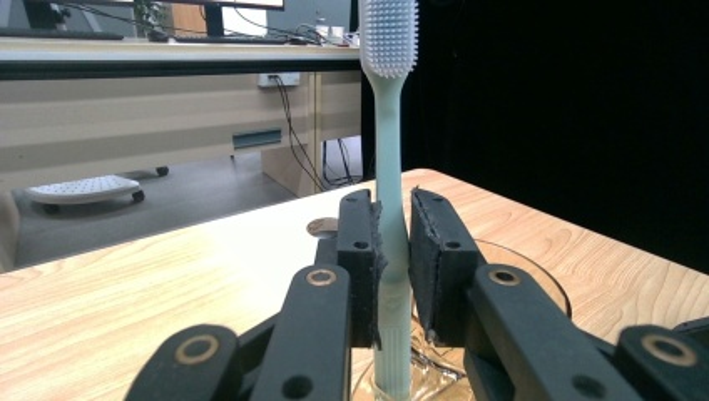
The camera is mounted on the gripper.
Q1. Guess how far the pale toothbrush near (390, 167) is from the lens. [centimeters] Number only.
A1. 9.6

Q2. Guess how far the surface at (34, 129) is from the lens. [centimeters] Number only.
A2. 107.8

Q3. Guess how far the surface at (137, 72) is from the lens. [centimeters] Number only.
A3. 93.5

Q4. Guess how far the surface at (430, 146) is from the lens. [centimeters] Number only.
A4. 157.1

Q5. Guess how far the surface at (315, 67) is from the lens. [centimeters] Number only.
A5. 121.2

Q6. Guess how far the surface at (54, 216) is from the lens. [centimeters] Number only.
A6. 159.8

